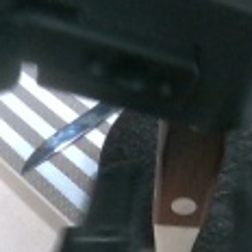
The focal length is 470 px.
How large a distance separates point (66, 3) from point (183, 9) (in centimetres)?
1.3

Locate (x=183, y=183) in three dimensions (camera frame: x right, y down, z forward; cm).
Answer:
(1.1, 1.1, 8.9)

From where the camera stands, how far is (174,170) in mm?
88

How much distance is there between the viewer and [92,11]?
0.182ft

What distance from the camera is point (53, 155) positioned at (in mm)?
334

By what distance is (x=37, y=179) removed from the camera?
1.047 ft

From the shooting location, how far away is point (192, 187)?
9.0 cm

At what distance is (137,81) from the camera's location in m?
0.06

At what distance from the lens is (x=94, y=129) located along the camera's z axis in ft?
1.15

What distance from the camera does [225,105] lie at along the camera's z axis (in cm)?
6.2

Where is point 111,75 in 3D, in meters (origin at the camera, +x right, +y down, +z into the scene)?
(-0.002, -0.006, 0.059)

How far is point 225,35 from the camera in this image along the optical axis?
5.6 centimetres

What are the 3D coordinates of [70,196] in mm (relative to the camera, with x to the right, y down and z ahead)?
(-36, 46, 308)

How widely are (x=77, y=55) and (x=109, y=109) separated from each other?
0.30 meters
